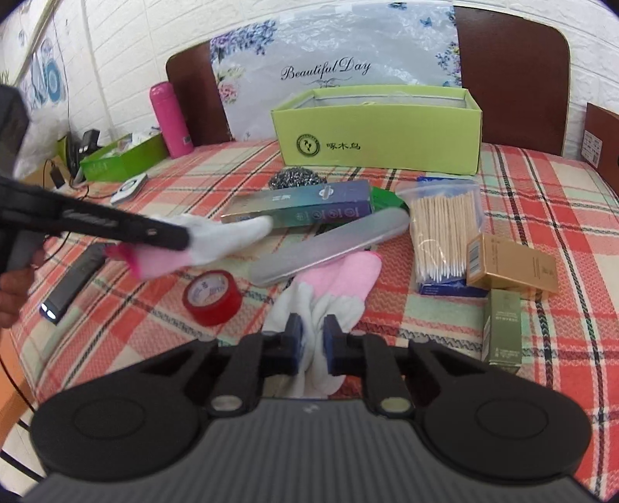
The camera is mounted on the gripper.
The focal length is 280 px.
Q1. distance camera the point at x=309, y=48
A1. Approximately 42.9 centimetres

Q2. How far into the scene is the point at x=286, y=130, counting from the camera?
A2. Approximately 38.3 centimetres

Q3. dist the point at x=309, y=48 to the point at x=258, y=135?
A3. Approximately 23.0 centimetres

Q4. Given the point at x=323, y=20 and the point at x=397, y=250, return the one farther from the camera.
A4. The point at x=323, y=20

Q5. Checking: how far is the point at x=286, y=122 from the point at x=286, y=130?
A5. Approximately 1.3 centimetres

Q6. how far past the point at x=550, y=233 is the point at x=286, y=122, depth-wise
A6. Approximately 15.0 centimetres

